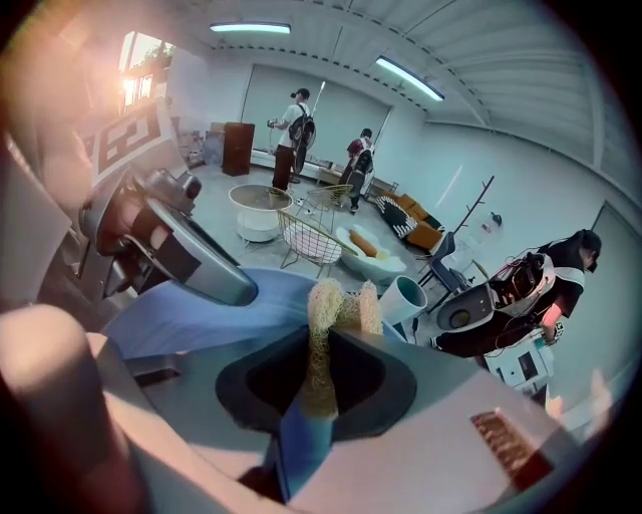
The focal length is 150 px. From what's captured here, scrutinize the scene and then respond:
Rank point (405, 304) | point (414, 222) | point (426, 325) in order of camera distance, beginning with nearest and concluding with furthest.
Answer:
point (405, 304), point (426, 325), point (414, 222)

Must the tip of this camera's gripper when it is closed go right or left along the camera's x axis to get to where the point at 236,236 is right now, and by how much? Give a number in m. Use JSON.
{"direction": "left", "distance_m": 0.873}

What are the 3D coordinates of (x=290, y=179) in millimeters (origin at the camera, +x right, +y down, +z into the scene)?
(-686, -1689, 3252)

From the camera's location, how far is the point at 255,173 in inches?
118.27

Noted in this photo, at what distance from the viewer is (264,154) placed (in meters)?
3.239

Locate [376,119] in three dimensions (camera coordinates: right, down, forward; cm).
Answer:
(131.8, -309.8, 274.2)

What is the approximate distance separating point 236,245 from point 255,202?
48.7 cm

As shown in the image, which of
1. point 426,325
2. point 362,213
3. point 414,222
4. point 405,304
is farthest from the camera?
point 362,213

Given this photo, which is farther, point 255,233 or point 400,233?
point 400,233

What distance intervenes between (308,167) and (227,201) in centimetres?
222.6

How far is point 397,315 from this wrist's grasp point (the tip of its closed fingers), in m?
0.243

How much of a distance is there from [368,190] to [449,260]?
2676 mm

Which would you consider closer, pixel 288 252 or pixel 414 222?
pixel 288 252

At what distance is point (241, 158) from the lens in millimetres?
2509

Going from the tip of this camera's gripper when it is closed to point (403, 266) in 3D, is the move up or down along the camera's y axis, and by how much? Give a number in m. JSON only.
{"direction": "down", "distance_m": 0.096}

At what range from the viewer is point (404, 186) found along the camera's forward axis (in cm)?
336.3

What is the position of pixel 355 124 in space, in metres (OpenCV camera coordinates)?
(0.825, -2.976, 2.868)

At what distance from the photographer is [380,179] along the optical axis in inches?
142.09

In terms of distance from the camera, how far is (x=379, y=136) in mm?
2939

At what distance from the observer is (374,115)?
8.798ft

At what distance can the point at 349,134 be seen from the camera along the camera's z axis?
118.82 inches

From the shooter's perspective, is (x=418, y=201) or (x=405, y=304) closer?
(x=405, y=304)

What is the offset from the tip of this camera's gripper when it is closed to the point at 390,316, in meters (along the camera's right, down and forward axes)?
(0.154, 0.081, 0.178)

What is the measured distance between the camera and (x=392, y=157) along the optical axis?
3.217m

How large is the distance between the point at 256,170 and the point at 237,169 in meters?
0.702

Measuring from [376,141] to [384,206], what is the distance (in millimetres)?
1654

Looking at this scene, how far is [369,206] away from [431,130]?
2505mm
